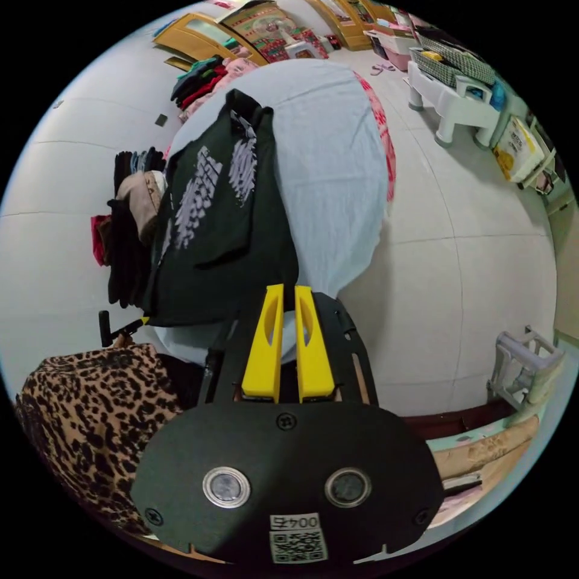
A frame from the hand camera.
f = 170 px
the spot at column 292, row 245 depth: 26.5 cm
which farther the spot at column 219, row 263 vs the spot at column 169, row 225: The spot at column 169, row 225
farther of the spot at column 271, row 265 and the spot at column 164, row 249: The spot at column 164, row 249
